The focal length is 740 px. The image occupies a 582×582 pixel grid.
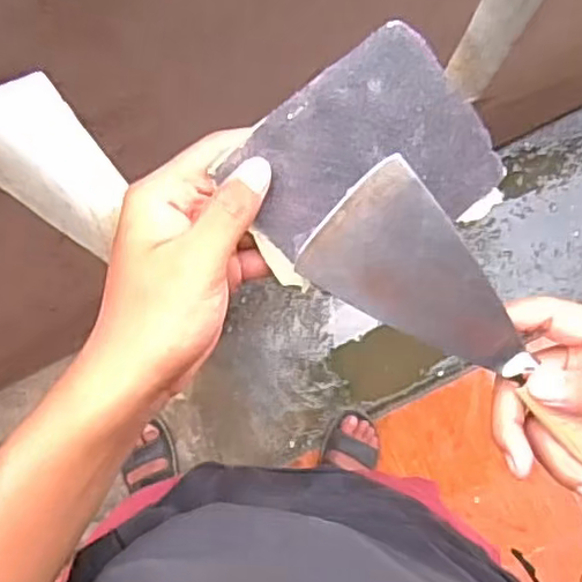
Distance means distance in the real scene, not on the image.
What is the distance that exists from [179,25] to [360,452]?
1.09 m

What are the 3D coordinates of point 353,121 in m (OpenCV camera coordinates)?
(0.029, -0.079, 0.353)

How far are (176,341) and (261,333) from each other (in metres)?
1.20

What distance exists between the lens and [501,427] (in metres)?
0.36

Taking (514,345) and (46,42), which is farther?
(46,42)

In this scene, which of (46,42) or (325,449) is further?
(325,449)

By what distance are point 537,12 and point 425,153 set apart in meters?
0.60

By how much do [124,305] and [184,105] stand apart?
331 millimetres

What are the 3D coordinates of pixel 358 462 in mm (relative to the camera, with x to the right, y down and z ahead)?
(135, 344, 1458)

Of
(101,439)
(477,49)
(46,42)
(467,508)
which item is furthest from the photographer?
(467,508)

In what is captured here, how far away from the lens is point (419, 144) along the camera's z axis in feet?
1.18

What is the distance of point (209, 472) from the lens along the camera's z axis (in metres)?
0.57

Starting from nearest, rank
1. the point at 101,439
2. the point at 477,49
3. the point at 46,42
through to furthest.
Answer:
the point at 101,439 → the point at 46,42 → the point at 477,49

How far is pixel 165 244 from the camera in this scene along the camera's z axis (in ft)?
1.10

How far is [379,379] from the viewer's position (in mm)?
1527

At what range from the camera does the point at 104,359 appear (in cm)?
34.0

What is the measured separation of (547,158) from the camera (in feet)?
5.13

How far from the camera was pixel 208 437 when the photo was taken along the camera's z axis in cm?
150.7

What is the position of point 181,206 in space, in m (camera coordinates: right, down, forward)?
(-0.050, -0.038, 0.342)

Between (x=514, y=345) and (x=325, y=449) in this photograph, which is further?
(x=325, y=449)

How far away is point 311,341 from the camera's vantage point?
1534 mm

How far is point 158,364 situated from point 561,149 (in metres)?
1.41

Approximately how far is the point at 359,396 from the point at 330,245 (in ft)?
3.96
